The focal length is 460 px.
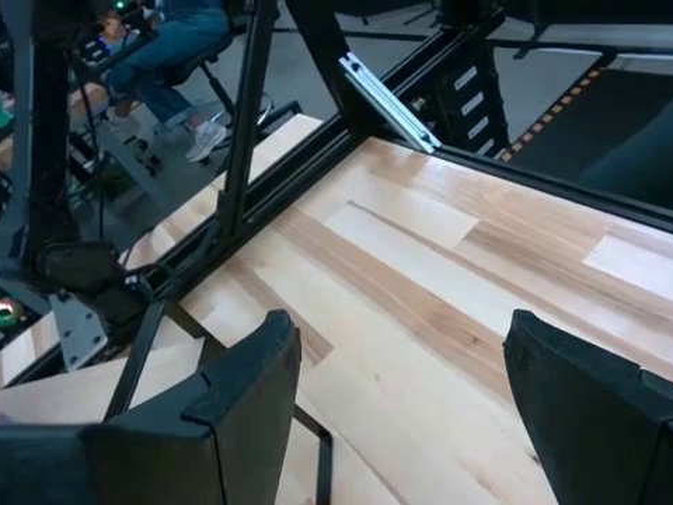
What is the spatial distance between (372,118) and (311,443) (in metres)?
0.401

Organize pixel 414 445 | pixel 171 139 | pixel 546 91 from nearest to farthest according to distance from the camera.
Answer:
pixel 414 445 → pixel 546 91 → pixel 171 139

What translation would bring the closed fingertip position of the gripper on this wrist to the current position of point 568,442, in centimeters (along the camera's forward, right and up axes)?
(-3.2, 2.5, -1.3)

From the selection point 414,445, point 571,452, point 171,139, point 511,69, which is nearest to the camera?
point 571,452

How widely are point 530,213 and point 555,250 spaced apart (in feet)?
0.162

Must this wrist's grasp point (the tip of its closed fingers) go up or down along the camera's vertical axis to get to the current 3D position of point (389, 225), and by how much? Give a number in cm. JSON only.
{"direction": "up", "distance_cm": 4.8}

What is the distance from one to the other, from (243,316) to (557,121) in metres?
1.680

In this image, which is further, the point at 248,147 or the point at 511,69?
the point at 511,69

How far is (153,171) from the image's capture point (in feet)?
8.828

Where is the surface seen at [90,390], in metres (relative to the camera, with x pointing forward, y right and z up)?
(0.253, -0.134, -0.076)

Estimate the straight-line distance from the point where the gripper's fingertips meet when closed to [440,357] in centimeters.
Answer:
24.9

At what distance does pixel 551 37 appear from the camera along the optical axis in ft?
7.074

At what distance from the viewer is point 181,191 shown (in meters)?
2.387

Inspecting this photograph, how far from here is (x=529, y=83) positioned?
199.2 cm

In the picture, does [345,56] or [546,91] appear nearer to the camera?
[345,56]

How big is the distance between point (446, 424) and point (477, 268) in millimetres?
137

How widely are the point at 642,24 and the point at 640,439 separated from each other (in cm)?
245.6

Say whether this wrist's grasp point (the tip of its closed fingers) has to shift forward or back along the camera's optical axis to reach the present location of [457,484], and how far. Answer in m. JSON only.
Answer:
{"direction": "forward", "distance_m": 0.169}

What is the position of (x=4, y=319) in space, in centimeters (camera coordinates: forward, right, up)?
(185.3, -131.7, -26.5)

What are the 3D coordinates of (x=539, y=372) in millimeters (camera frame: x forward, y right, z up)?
(86, 39, -23)

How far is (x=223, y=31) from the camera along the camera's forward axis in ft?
7.254

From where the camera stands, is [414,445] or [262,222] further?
[262,222]

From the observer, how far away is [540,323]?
96mm

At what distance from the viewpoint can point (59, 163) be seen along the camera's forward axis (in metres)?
0.455

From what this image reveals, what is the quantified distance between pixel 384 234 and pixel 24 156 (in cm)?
35.0

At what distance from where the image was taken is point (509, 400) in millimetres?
298

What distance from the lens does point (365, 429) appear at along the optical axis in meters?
0.329
